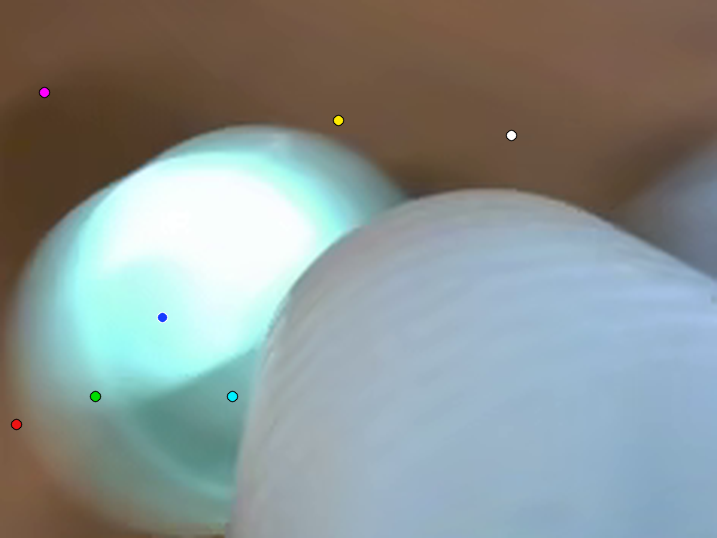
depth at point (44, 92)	338 millimetres.
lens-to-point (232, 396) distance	341 millimetres.
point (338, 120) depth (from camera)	378 millimetres.
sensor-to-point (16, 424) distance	313 millimetres.
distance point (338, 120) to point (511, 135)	74 millimetres.
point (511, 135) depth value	406 millimetres.
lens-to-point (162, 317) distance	336 millimetres.
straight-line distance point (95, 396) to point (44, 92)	109 millimetres.
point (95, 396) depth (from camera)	324 millimetres.
